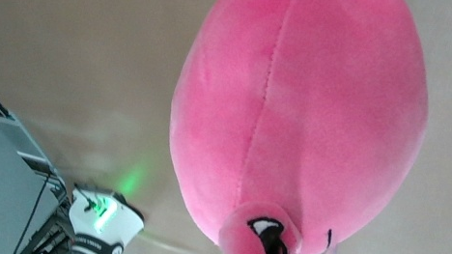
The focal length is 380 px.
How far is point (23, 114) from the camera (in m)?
0.856
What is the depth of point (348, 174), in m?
0.149
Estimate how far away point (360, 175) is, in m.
0.151
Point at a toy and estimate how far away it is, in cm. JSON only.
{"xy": [298, 91], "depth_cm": 14.8}
